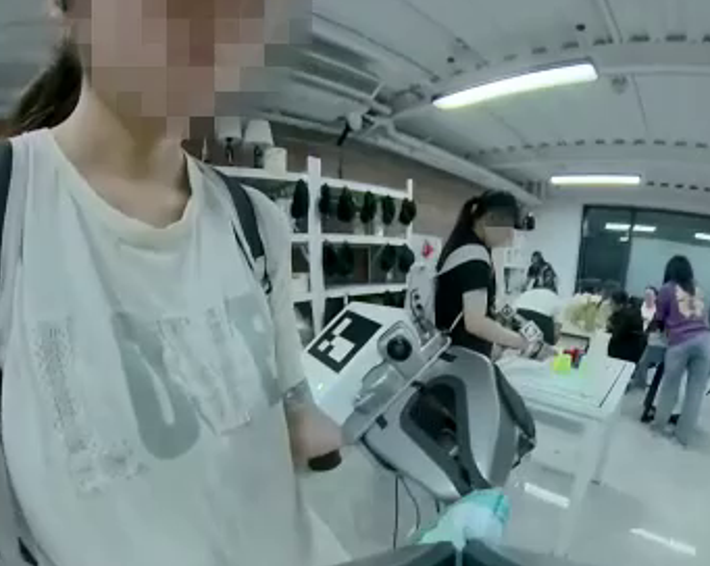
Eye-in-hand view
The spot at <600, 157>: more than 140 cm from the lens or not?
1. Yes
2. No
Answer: 1. Yes
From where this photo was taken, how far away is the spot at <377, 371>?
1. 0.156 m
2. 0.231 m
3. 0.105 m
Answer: 2. 0.231 m
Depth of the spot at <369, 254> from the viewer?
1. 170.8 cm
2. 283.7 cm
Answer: 2. 283.7 cm
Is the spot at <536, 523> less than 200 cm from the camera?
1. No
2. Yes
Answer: 2. Yes
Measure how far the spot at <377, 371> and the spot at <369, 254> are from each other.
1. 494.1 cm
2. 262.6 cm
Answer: 2. 262.6 cm
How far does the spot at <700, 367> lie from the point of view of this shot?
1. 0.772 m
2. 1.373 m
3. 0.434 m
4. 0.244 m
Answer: 2. 1.373 m
